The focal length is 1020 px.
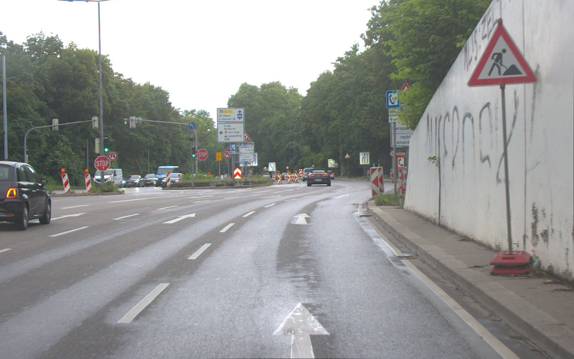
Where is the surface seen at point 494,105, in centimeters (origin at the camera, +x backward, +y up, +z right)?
(-1565, 107, 321)

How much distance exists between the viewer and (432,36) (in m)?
20.0

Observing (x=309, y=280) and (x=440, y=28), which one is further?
(x=440, y=28)

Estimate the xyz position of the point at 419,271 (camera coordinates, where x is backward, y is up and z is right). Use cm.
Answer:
(-1402, -130, 184)

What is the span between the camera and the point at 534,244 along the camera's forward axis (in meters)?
12.8

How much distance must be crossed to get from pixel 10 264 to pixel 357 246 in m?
6.23

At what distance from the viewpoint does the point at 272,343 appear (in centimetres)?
849

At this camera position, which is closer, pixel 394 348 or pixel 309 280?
pixel 394 348

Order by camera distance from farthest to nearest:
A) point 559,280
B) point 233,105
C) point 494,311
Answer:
1. point 233,105
2. point 559,280
3. point 494,311

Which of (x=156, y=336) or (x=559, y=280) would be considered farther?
(x=559, y=280)

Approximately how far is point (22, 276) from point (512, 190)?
672cm

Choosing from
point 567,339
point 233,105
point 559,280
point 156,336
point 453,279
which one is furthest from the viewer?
point 233,105

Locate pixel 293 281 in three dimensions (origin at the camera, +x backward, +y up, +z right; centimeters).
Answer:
(-1285, -131, 11)

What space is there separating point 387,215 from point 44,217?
8514 mm

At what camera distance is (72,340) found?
8.66m

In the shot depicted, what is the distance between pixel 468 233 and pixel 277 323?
30.3ft

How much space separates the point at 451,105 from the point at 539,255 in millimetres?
8062

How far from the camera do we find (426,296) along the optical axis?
1140 cm

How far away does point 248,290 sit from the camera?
11.9 meters

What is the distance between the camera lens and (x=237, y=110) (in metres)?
78.8

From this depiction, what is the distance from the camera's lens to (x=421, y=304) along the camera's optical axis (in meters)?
10.8

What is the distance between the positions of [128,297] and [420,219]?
42.8 ft

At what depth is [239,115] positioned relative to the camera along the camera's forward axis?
259 ft
